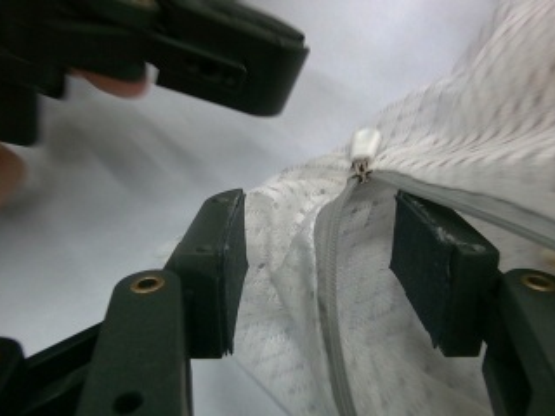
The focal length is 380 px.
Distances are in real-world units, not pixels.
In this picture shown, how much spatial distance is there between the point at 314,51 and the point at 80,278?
140mm

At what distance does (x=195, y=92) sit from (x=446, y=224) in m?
0.08

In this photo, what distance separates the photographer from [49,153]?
17.9 centimetres

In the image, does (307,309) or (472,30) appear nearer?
(307,309)

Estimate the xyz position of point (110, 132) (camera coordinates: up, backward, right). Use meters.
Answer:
(0.035, -0.179, -0.077)

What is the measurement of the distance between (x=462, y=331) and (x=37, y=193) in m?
0.17

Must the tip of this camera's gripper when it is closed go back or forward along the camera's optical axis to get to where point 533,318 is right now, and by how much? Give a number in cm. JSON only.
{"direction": "back", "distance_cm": 5.4}

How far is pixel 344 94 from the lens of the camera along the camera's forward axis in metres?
0.16

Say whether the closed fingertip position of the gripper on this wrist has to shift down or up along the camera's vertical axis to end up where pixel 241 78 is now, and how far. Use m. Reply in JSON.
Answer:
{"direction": "up", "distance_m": 0.044}

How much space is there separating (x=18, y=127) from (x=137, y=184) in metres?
0.05

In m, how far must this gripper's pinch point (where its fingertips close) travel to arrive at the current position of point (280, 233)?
0.01

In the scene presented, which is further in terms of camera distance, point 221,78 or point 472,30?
point 472,30

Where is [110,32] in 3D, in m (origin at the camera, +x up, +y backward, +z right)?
(0.043, -0.095, -0.041)

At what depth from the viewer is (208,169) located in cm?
15.4

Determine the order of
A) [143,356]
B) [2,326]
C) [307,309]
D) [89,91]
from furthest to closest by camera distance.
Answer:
[89,91] → [2,326] → [307,309] → [143,356]

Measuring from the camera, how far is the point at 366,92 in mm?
157

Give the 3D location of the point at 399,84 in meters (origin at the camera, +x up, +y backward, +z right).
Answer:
(0.052, -0.155, 0.051)

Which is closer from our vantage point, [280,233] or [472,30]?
[280,233]

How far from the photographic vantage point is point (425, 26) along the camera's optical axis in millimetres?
172

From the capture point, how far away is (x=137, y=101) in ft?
0.61

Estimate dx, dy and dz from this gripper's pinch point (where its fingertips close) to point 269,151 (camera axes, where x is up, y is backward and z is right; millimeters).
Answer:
(29, -40, -18)

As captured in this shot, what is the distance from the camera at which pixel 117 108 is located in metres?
0.19

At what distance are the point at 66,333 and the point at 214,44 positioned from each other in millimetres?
103

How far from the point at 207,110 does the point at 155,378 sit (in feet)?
0.46

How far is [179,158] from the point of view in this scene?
160mm

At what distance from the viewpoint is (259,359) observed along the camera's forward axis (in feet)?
0.32

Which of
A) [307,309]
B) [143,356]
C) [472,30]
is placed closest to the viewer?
[143,356]
